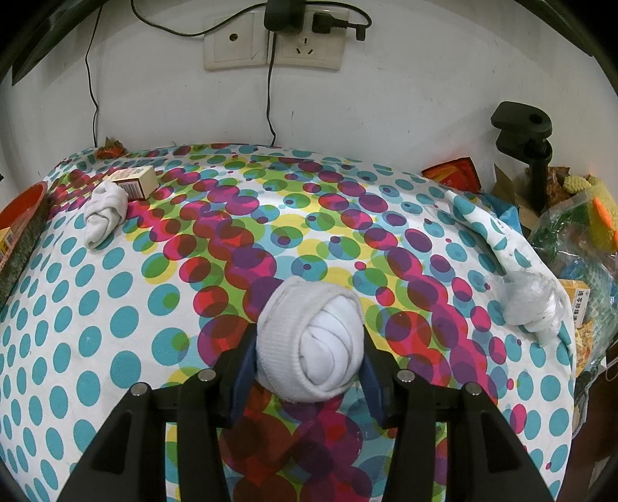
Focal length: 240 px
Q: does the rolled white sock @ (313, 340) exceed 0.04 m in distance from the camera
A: yes
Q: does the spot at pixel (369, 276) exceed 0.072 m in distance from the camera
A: yes
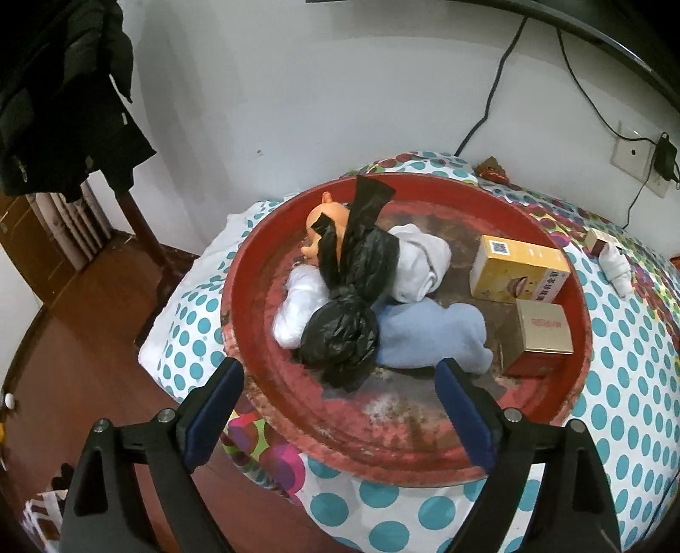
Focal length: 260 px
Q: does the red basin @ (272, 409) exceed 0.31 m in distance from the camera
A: no
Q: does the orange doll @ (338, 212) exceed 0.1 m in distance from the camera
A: yes
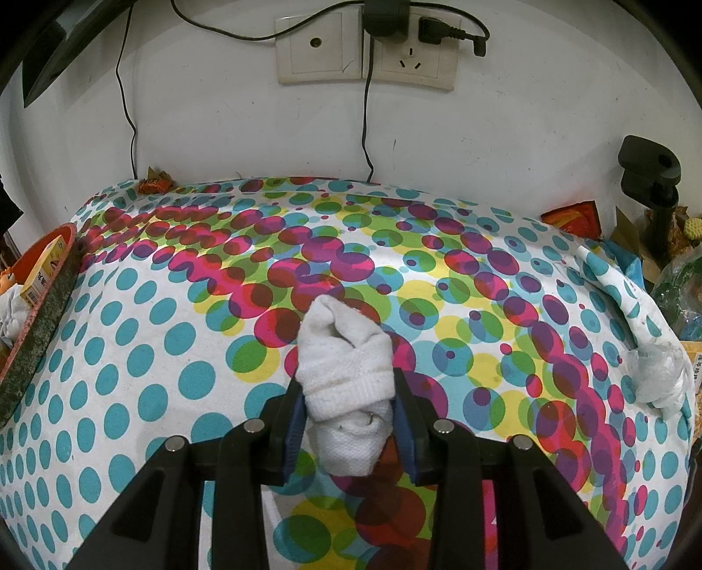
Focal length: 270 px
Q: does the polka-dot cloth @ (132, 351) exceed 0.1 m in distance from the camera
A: yes
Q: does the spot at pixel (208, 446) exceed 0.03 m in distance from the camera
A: yes
